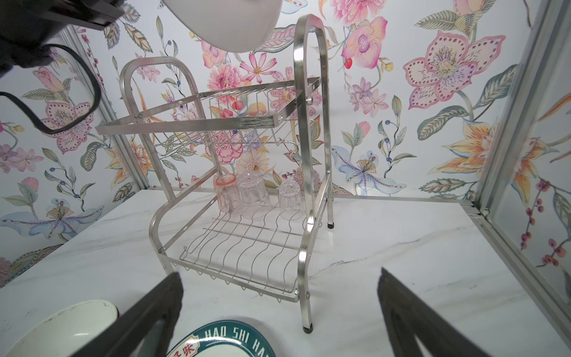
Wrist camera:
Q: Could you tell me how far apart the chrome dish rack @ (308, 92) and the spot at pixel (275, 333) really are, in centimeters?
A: approx. 35.2 cm
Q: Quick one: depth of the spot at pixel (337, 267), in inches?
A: approx. 16.2 in
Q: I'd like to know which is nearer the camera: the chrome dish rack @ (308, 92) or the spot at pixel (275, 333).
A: the chrome dish rack @ (308, 92)
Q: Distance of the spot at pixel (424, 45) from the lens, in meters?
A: approx. 0.437 m
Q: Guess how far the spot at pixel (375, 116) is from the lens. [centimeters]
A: approx. 53.6 cm
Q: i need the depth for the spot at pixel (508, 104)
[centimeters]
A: approx. 42.6 cm
